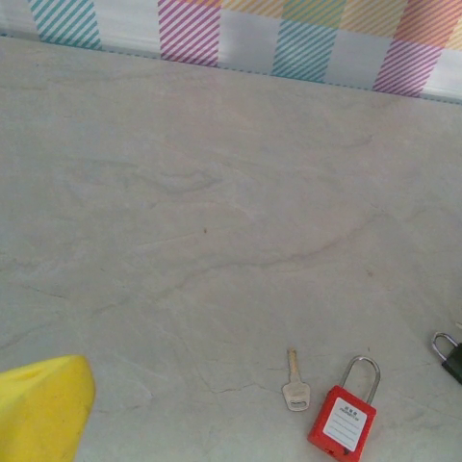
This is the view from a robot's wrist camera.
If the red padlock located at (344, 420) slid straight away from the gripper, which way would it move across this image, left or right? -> Right
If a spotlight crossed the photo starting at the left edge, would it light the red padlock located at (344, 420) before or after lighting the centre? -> After
